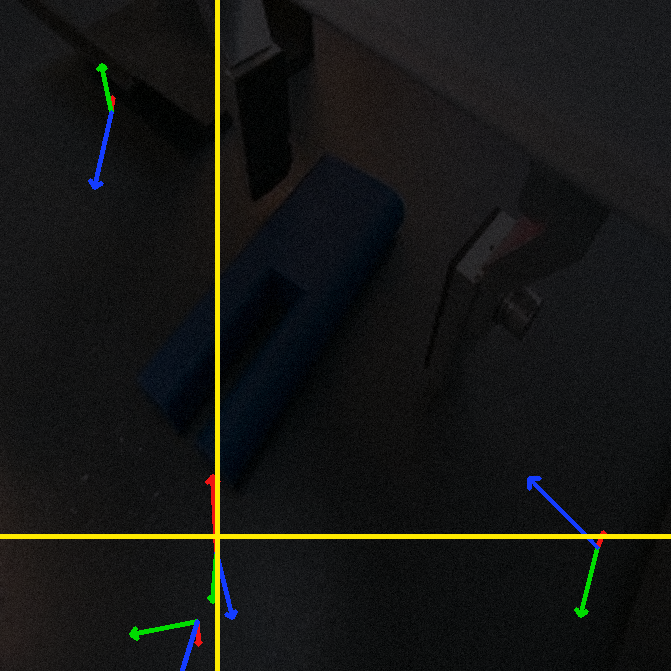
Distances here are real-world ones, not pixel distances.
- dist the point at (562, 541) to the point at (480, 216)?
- 9.9 centimetres
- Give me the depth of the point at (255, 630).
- 10.6 centimetres
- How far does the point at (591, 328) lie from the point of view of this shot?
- 14.4 centimetres
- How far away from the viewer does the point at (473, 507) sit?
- 11.8 centimetres
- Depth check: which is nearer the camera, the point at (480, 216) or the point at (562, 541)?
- the point at (562, 541)
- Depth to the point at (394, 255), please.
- 16.2 centimetres
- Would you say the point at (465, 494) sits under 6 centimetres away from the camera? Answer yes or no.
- no
